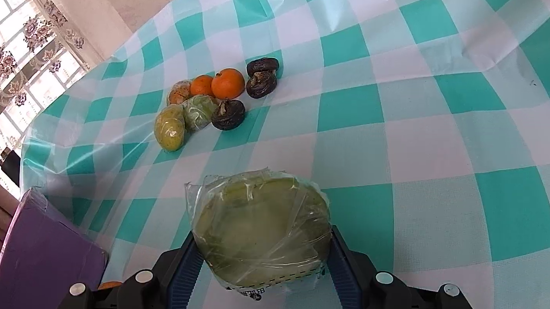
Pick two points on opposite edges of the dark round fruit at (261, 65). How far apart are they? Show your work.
Actual size ≈ 4.1 cm
Endpoints: (246, 70), (278, 61)
Apparent size = sqrt((278 - 246)^2 + (70 - 61)^2) = 33 px
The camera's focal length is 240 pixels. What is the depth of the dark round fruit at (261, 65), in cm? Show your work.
Distance from the camera = focal length * actual size / apparent size = 240 * 4.1 / 33 = 29.8 cm
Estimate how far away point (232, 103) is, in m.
0.26
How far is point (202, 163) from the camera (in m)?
0.25
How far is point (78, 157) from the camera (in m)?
0.33
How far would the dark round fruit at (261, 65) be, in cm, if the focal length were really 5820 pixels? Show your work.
Distance from the camera = focal length * actual size / apparent size = 5820 * 4.1 / 33 = 723.1 cm
